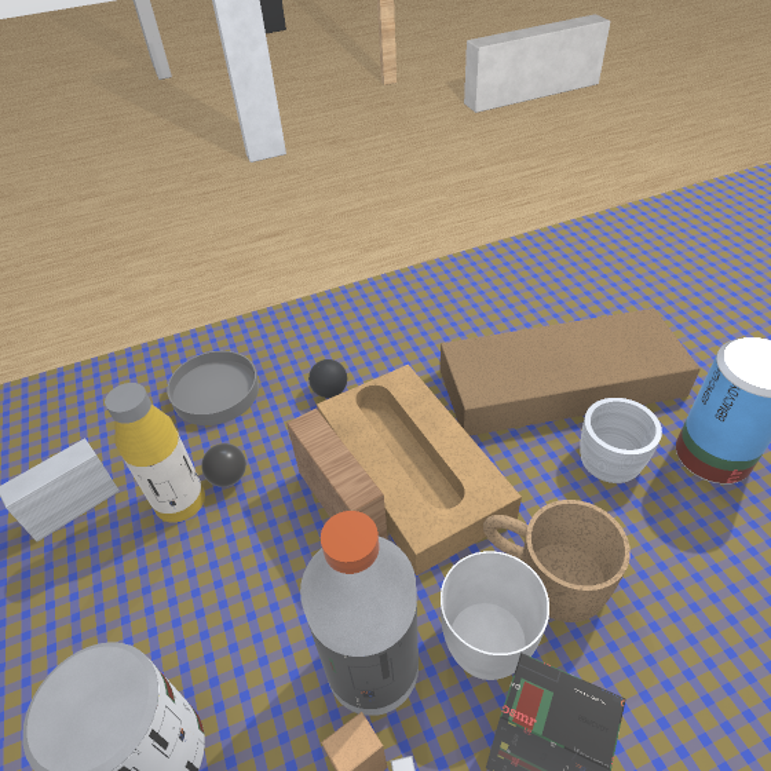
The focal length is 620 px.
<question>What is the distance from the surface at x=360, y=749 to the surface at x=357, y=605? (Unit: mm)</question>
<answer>108 mm</answer>
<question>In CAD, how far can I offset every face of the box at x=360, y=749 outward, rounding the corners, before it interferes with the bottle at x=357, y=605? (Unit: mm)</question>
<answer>13 mm</answer>
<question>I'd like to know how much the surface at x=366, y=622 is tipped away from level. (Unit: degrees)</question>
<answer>61°</answer>
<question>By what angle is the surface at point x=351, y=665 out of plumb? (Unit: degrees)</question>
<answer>0°</answer>
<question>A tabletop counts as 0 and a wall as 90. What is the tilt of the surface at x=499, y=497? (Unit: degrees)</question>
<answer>1°</answer>
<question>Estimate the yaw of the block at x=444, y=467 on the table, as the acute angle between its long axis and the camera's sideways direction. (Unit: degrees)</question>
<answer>61°</answer>
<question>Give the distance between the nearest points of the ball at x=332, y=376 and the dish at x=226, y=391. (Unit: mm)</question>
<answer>57 mm</answer>
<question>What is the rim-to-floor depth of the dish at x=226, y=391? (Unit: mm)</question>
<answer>13 mm</answer>
